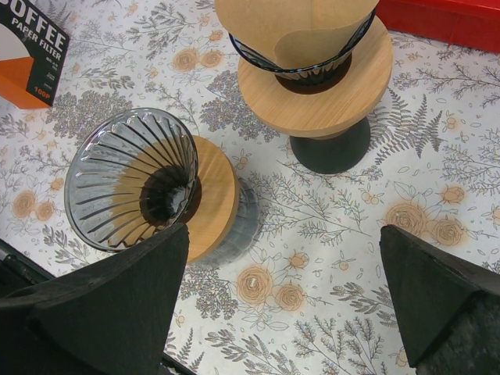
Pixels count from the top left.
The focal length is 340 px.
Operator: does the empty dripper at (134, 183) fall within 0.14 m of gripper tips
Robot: No.
